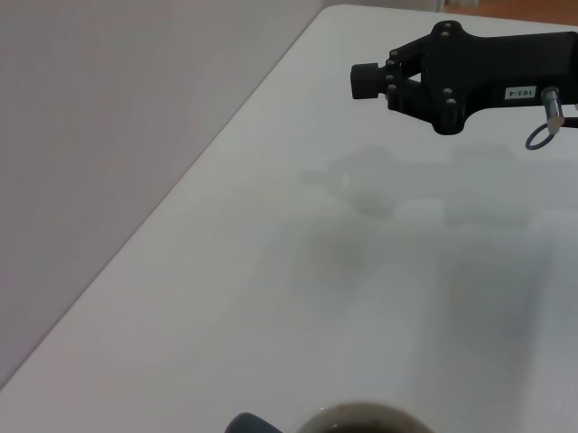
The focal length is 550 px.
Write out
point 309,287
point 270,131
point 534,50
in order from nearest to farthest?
point 534,50 → point 309,287 → point 270,131

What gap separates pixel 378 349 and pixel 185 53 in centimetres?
27.3

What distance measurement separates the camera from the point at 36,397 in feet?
1.127

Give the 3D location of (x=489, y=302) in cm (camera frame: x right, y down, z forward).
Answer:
(13.7, 5.6, 36.7)

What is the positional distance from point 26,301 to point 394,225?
0.863ft

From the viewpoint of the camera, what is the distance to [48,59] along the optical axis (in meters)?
0.329

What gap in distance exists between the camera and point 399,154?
0.483 meters

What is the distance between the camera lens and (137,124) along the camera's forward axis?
41.2cm

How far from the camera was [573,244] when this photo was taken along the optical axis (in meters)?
0.397

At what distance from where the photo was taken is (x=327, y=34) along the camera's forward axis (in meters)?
0.649

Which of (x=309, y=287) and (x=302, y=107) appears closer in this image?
(x=309, y=287)

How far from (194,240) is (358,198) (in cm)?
13.6

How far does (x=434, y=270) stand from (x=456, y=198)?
7.9 centimetres

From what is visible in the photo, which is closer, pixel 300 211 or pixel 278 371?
pixel 278 371

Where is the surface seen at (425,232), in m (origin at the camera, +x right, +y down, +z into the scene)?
(0.108, 0.010, 0.415)

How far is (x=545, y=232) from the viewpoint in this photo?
16.02 inches

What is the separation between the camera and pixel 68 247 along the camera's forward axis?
14.91 inches

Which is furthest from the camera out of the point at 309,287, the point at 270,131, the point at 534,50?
the point at 270,131

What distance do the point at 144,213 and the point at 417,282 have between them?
218 millimetres

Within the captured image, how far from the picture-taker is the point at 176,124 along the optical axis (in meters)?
0.455

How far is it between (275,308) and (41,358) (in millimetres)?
156

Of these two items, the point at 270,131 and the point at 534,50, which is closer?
the point at 534,50

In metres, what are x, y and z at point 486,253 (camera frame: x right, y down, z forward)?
(0.146, 0.025, 0.397)
